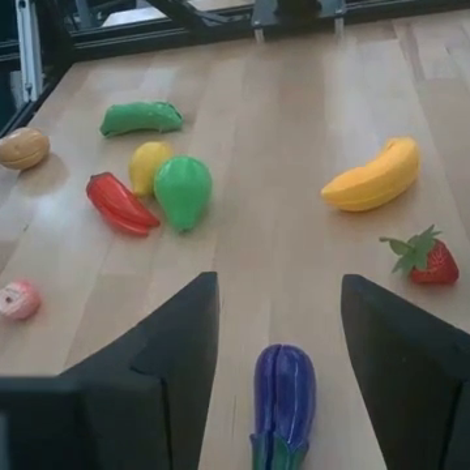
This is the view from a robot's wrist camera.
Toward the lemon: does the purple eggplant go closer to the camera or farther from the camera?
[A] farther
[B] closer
A
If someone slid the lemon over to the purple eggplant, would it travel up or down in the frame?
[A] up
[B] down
B
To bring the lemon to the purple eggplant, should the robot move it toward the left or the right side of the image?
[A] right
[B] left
A
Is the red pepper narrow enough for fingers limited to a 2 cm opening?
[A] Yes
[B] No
B
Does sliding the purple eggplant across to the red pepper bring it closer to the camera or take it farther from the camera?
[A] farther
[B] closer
A
